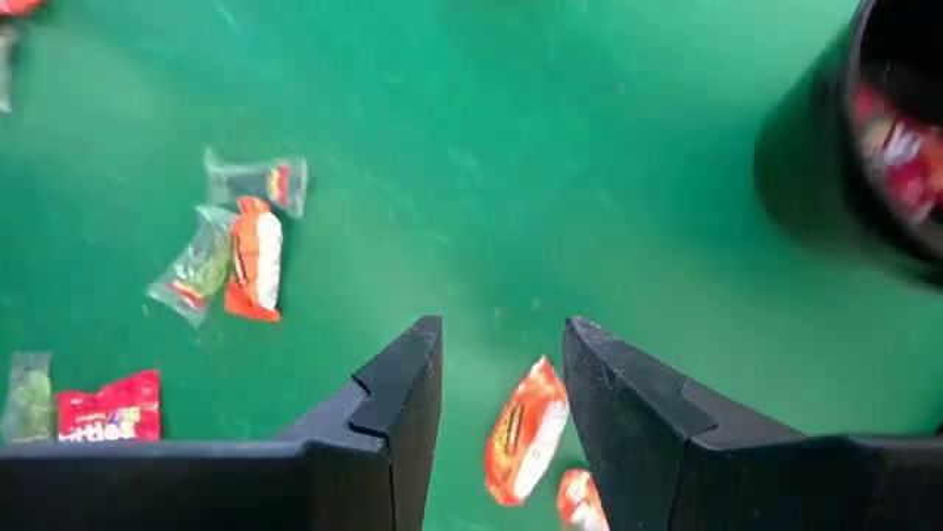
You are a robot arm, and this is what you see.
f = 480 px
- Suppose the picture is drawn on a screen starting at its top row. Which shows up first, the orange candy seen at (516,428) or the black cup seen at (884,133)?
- the black cup
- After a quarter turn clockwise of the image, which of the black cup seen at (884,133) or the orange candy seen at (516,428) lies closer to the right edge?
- the black cup
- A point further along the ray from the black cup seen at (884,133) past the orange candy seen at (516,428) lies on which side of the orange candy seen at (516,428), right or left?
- left
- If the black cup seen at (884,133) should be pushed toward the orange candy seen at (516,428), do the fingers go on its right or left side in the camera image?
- right
